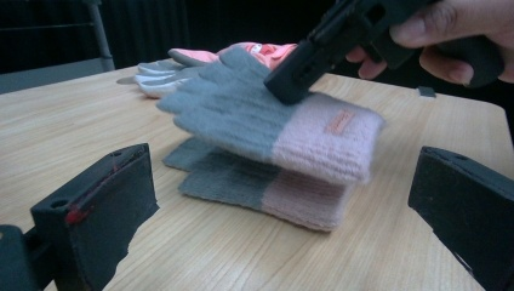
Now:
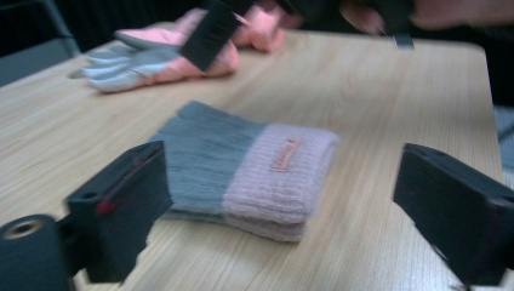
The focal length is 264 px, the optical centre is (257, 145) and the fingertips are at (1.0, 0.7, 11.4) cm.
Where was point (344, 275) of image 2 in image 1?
[375, 269]
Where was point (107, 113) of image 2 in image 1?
[151, 113]
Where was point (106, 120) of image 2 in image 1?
[150, 118]
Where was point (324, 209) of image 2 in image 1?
[354, 213]
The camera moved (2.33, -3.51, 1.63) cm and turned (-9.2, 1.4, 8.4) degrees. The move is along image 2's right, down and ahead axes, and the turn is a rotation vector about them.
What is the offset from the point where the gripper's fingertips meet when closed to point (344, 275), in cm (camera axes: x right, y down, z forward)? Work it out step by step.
Match in image 1: (375, 269)
Lens distortion: small
With the camera's turn undone = (375, 269) rotated by (9.2, -1.4, -8.4) degrees = (374, 203)
Shift in y = 203 - 275 = -72 px
Pixels from centre = 203 - 145 = 58 px
Depth = (focal length · move down - pixels from centre · move ahead) / shift = (264 · (-3.51) - 58 · 1.63) / (-72) = (-926.64 - 94.54) / (-72) = -1021.18 / (-72) = 14.2 cm
Right of the camera ≈ 4.8 cm
Down from the camera ≈ 7.1 cm
From the fingertips = (right, down, depth) - fingertips = (4.8, 7.1, 14.2) - (1.0, 0.7, 11.4) = (3.8, 6.4, 2.8) cm
Between the fingers? no
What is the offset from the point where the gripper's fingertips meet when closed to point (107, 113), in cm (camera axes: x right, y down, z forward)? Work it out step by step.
Match in image 1: (151, 113)
Lens distortion: small
With the camera's turn undone = (151, 113) rotated by (9.2, -1.4, -8.4) degrees = (133, 86)
Shift in y = 86 - 113 = -27 px
Pixels from centre = 86 - 145 = -59 px
Depth = (focal length · move down - pixels from centre · move ahead) / shift = (264 · (-3.51) - (-59) · 1.63) / (-27) = (-926.64 - (-96.17)) / (-27) = -830.47 / (-27) = 30.8 cm
Right of the camera = (x - centre x) · depth / focal length = (107 - 257) · 30.8 / 264 = -17.5 cm
Down from the camera = (y - centre y) · depth / focal length = (113 - 145) · 30.8 / 264 = -3.7 cm
From the fingertips = (right, down, depth) - fingertips = (-17.5, -3.7, 30.8) - (1.0, 0.7, 11.4) = (-18.5, -4.4, 19.4) cm
Between the fingers? no
